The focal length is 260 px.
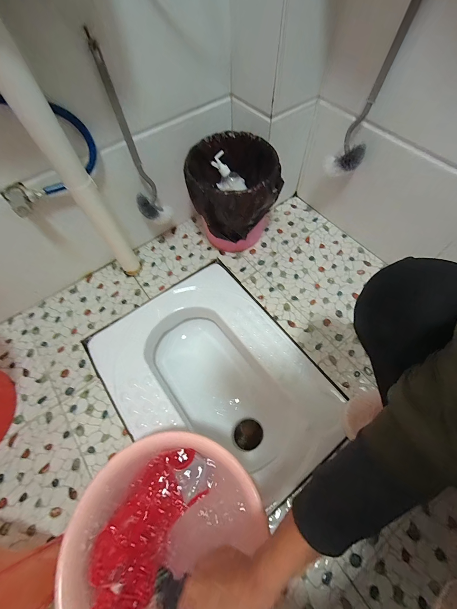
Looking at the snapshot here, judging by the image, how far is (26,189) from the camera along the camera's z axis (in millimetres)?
516

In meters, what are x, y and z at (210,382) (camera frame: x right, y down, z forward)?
(-0.053, 0.224, 0.747)

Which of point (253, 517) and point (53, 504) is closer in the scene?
point (253, 517)

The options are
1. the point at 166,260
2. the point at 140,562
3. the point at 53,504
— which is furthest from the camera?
the point at 166,260

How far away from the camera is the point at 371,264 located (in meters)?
0.754

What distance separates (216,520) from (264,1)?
969 mm

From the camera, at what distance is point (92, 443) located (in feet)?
1.837

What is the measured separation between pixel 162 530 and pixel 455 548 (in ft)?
1.700

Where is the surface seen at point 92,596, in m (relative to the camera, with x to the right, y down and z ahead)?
(-0.205, 0.440, 0.392)

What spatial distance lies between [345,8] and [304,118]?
220 mm

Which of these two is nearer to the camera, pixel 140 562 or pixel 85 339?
pixel 140 562

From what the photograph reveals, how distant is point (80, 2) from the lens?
16.00 inches

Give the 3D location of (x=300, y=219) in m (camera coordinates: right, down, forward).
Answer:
(0.233, -0.275, 0.840)

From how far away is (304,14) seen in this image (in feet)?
1.702

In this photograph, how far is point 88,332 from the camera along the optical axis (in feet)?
2.230

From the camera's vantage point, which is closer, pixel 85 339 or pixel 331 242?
pixel 85 339

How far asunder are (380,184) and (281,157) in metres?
0.340

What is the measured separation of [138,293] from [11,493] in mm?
495

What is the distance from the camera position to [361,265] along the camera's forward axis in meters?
0.752

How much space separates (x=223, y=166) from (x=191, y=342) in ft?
1.648

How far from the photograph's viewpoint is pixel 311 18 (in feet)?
1.729

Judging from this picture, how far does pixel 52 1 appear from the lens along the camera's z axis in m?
0.394

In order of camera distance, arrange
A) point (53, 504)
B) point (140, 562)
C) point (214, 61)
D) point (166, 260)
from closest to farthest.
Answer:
point (140, 562) < point (53, 504) < point (214, 61) < point (166, 260)
